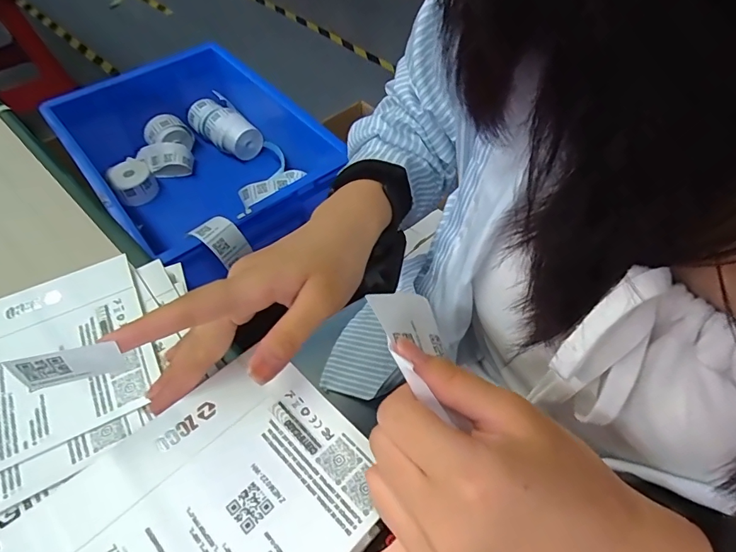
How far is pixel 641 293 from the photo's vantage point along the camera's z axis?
158 millimetres

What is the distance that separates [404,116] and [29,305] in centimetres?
29.2

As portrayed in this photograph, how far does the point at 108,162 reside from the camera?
29.85 inches

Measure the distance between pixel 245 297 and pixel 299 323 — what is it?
2.9cm

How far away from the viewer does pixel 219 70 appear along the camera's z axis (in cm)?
80.4

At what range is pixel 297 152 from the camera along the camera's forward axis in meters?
0.736

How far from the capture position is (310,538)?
0.189 metres

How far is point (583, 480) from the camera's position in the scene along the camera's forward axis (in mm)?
153

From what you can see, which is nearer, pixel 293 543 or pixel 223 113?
pixel 293 543

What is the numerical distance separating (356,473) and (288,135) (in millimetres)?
644

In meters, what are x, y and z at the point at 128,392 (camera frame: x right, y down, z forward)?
(-0.133, 0.065, 0.243)

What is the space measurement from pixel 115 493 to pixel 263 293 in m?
0.110

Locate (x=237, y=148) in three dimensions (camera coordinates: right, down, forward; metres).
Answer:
(-0.233, -0.229, 0.783)

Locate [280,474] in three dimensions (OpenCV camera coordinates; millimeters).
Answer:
(-41, 93, 205)

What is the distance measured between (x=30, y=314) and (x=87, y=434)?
0.093 meters

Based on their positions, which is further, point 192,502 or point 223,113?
point 223,113

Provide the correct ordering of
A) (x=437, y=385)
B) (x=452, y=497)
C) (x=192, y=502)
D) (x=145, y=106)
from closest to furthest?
(x=452, y=497) → (x=437, y=385) → (x=192, y=502) → (x=145, y=106)

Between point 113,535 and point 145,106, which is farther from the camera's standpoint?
point 145,106

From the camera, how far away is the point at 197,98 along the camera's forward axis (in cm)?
80.8

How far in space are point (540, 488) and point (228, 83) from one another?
85.4 cm

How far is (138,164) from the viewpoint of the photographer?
2.471ft

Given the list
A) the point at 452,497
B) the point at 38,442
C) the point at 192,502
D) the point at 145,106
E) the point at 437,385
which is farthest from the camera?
the point at 145,106

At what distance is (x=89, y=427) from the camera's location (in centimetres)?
23.4
